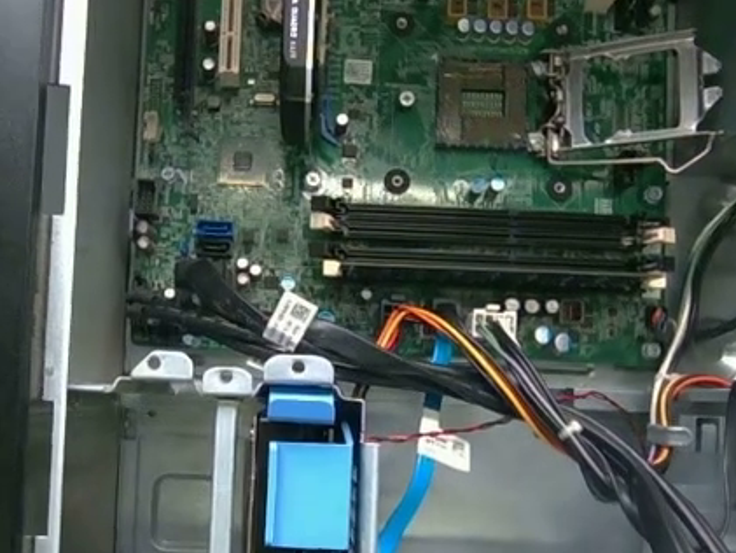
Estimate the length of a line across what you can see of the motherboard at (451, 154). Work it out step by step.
Real size ~ 22.4 cm
Edge pixels: (138, 154), (635, 154)
Size in pixels = 635 - 138 = 497 px
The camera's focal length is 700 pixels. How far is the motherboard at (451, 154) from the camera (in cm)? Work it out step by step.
Distance = focal length * real size / size in pixels = 700 * 22.4 / 497 = 31.5 cm
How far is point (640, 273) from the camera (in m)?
0.289
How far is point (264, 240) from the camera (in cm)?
31.6
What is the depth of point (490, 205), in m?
0.317
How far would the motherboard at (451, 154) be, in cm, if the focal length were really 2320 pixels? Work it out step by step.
Distance = focal length * real size / size in pixels = 2320 * 22.4 / 497 = 104.6 cm
